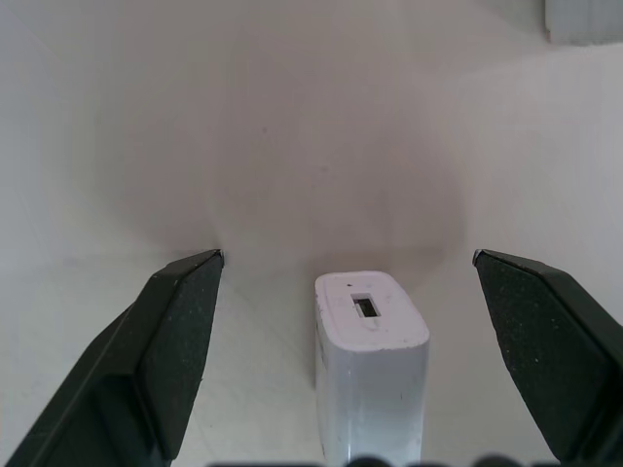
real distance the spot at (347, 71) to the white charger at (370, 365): 7 cm.
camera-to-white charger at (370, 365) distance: 8 cm.
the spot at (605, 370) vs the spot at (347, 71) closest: The spot at (605, 370).
